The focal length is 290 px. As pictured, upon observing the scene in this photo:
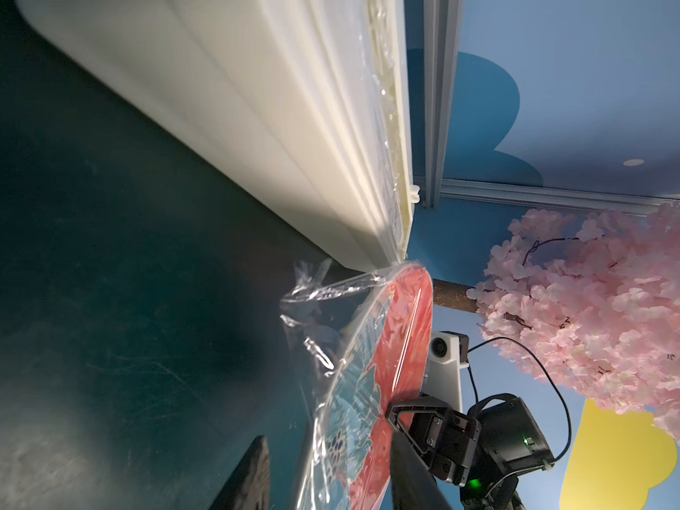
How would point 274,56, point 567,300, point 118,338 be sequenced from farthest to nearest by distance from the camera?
point 567,300, point 118,338, point 274,56

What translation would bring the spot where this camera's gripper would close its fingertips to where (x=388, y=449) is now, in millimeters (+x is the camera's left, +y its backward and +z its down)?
(-44, -148, 102)

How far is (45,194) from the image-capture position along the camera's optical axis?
0.083m

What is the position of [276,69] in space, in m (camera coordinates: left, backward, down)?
(0.015, -0.067, -0.040)

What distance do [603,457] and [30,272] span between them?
934 mm

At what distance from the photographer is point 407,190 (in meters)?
0.264

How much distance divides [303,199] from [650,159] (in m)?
0.609

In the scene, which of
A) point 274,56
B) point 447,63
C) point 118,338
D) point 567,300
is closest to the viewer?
point 274,56

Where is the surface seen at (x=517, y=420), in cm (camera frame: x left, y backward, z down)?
(-20.4, -32.6, 17.9)

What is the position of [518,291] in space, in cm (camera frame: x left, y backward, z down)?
(-31.7, -51.5, 6.3)

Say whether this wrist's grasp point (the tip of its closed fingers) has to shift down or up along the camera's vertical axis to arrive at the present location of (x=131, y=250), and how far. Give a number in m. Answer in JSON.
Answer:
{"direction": "up", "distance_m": 0.057}

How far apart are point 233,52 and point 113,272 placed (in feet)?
0.291

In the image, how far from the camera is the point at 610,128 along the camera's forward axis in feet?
1.396

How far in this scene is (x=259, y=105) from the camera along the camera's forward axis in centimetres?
8.3

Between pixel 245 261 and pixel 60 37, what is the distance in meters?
0.120

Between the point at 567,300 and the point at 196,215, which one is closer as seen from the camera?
the point at 196,215

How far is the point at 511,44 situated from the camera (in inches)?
13.13

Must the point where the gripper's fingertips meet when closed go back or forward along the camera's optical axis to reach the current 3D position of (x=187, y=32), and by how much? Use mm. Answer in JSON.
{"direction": "back", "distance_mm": 30}

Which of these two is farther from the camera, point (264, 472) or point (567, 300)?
point (567, 300)

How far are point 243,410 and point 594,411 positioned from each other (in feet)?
2.556

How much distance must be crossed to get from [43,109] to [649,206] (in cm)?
86.0

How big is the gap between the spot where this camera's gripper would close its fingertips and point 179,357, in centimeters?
9.4

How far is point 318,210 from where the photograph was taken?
0.562 ft

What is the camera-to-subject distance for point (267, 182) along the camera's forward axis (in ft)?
0.487

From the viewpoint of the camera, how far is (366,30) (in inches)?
4.12

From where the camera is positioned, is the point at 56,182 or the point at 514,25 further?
the point at 514,25

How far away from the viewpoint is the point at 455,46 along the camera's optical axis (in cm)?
27.4
